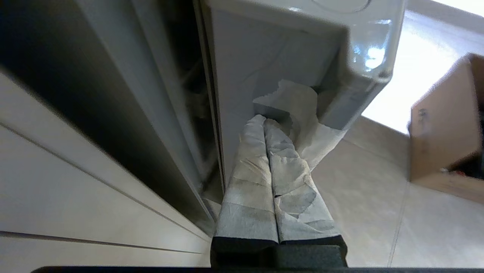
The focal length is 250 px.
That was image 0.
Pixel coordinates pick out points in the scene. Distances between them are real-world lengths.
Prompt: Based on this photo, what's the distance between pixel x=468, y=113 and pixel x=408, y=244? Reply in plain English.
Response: That's roughly 23.6 in.

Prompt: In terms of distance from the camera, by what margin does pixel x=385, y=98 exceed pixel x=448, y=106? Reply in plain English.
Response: Estimated 13.4 in.

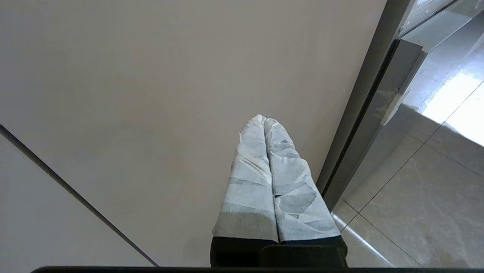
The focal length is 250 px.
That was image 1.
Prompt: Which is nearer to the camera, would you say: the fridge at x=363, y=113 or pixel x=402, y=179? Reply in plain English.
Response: The fridge at x=363, y=113 is closer to the camera.

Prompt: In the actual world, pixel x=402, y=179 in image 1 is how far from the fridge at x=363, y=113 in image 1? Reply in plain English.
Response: It's about 28.6 in.

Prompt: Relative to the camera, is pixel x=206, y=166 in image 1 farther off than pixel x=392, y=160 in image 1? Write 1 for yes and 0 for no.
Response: 0

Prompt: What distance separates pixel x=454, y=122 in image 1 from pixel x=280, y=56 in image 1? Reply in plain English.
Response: Around 61.4 in.

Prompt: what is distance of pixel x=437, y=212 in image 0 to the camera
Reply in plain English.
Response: Close to 45.3 in.

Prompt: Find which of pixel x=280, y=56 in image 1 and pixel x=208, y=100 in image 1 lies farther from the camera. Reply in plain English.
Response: I think pixel x=280, y=56 in image 1.

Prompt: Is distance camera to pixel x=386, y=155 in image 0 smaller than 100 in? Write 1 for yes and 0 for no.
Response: 1

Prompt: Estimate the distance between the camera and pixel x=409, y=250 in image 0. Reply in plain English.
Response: It's roughly 42.6 in from the lens.

